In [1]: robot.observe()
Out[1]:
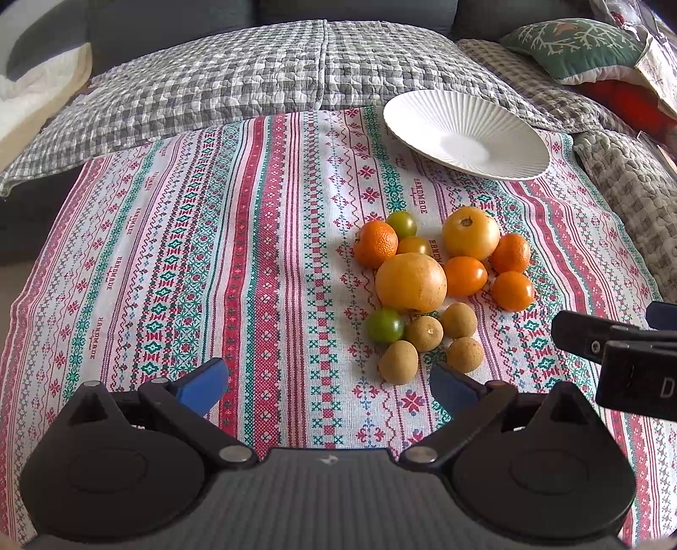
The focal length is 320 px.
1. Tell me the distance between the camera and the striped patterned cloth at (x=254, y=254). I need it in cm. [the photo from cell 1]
26.4
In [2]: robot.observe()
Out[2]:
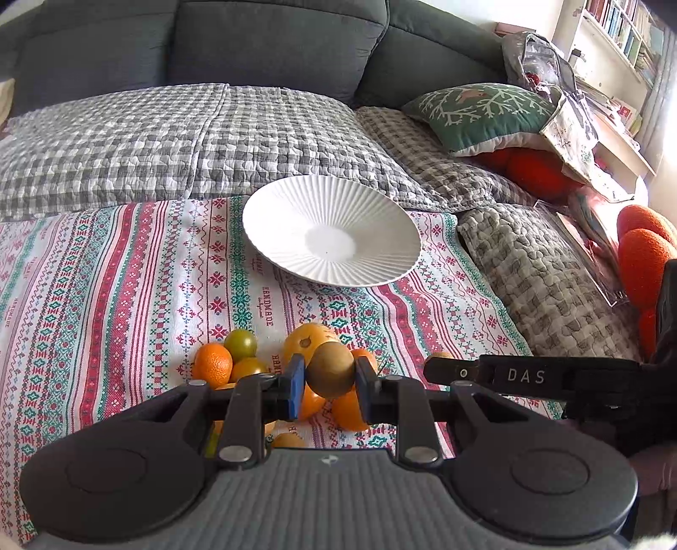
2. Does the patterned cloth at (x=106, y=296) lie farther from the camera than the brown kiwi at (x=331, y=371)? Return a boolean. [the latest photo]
true
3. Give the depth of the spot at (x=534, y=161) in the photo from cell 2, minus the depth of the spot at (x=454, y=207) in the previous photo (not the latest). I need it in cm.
23.9
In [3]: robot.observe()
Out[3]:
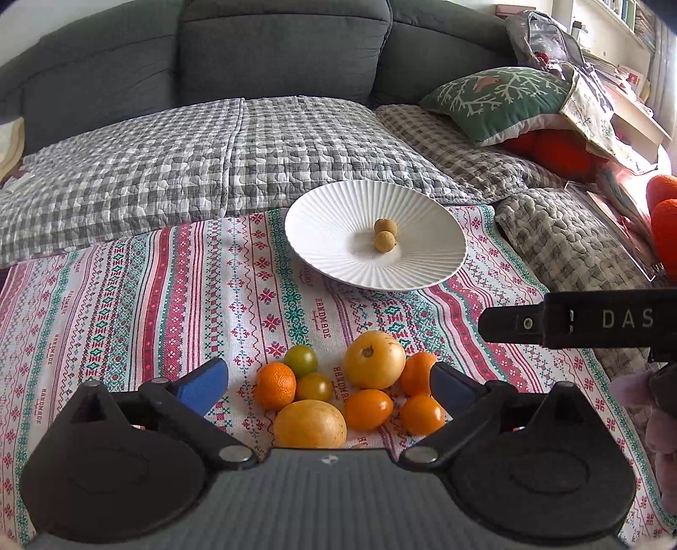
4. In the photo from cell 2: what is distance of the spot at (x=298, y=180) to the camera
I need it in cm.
41.3
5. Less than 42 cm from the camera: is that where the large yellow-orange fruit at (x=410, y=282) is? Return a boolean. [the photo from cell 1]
true
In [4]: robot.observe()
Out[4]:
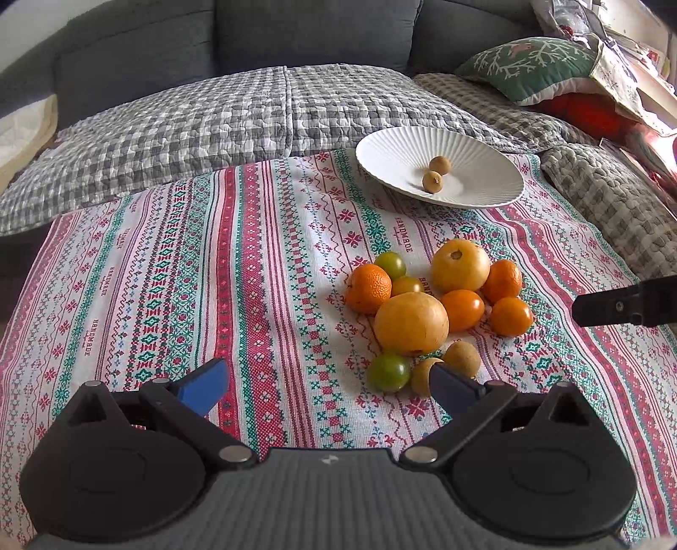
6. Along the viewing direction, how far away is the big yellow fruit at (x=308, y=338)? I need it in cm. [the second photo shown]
25.3
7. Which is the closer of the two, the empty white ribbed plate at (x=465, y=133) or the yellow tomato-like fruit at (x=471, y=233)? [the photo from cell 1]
yellow tomato-like fruit
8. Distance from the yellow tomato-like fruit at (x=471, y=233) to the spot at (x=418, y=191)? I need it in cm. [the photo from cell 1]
8.0
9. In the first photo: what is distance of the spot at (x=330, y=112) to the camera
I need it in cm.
37.9
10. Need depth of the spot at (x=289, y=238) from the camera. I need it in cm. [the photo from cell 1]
26.2
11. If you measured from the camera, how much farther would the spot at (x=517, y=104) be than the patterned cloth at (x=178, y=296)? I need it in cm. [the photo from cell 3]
12.6
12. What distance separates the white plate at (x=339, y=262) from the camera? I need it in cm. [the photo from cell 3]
33.5
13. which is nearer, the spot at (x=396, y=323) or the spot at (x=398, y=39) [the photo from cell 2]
spot at (x=396, y=323)
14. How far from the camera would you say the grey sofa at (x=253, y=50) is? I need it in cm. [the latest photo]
66.6
